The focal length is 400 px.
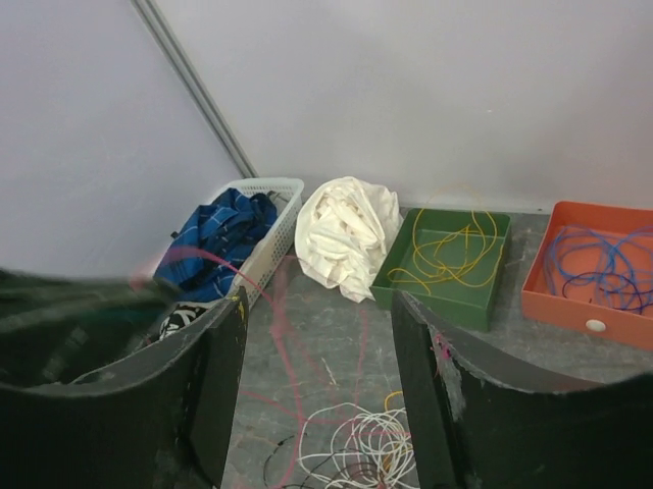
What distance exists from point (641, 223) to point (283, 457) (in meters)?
0.636

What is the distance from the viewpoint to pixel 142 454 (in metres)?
0.064

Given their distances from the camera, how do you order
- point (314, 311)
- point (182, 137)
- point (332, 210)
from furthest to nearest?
1. point (182, 137)
2. point (332, 210)
3. point (314, 311)

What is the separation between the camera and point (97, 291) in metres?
0.167

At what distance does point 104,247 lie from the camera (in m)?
0.781

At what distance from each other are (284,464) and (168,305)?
1.627ft

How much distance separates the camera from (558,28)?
51.5cm

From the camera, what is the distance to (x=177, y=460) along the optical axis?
79 mm

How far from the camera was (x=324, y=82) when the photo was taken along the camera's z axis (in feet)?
2.438

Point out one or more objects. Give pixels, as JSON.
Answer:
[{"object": "pink cable", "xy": [284, 349]}]

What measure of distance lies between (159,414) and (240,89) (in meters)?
0.878

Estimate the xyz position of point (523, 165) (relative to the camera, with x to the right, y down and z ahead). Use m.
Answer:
(0.346, -0.139, 0.687)

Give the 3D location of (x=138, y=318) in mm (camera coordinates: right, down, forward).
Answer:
(-80, 31, 171)

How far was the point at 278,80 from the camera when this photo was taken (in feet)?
2.595

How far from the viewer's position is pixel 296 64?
74.2 centimetres

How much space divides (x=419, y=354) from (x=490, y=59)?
60.3 centimetres

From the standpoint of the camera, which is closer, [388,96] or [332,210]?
[388,96]

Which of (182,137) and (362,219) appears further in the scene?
(182,137)
